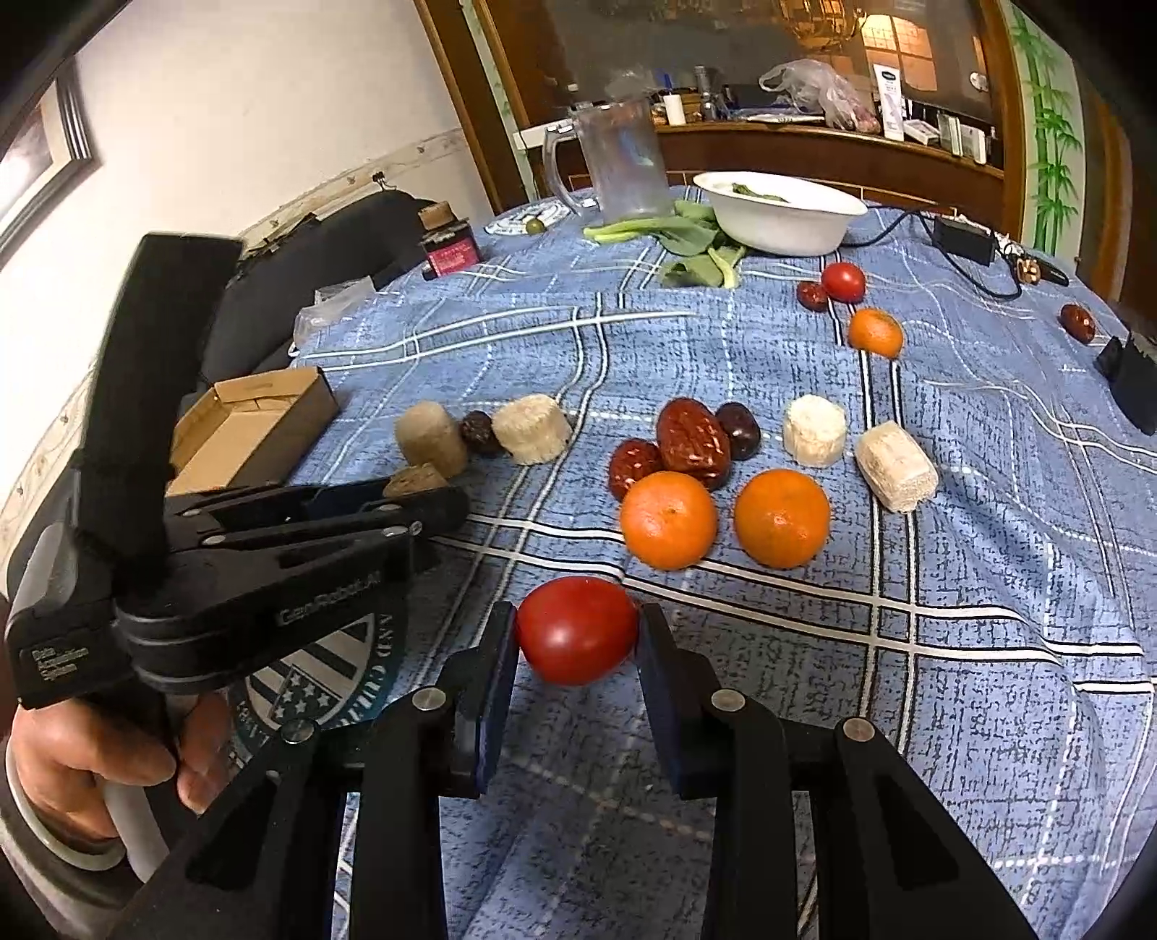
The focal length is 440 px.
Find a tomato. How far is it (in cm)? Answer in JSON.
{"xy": [578, 639], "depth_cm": 10.1}
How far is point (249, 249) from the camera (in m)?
0.904
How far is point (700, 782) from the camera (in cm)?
6.2
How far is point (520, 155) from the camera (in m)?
1.173
